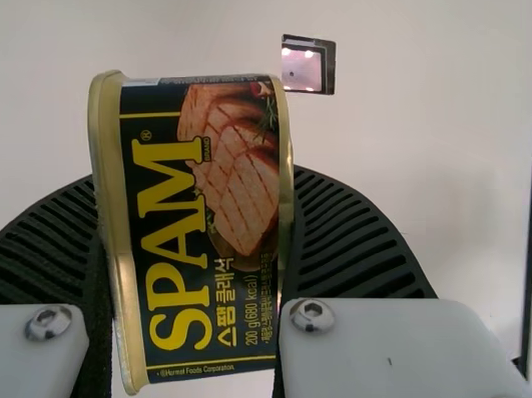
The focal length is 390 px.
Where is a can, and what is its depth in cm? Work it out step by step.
Position in the image: (203, 233)
Edges: (184, 78), (212, 376)
Apparent span = √((212 − 184)² + (376 − 78)²) = 299 px
Actual span ≈ 8.0 cm
Distance = focal length × actual span / apparent span = 390 × 8.0 / 299 = 10.4 cm
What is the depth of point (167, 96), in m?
0.094
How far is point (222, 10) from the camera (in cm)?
32.2
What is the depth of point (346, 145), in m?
0.394
